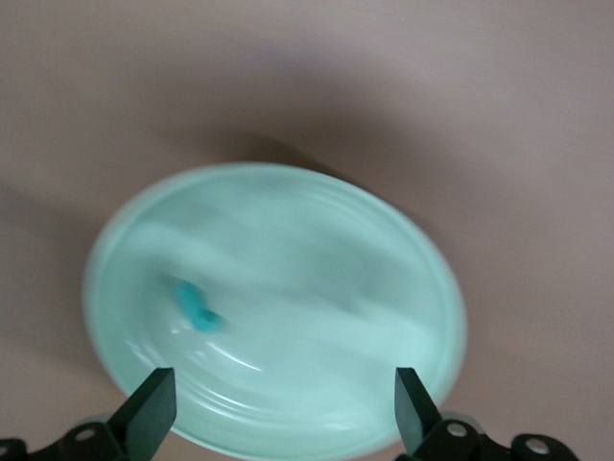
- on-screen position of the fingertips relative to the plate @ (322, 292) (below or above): below
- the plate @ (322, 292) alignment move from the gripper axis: right by 0.017 meters, then up by 0.025 meters
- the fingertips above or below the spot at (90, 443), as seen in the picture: above
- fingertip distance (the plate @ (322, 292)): 0.058 meters
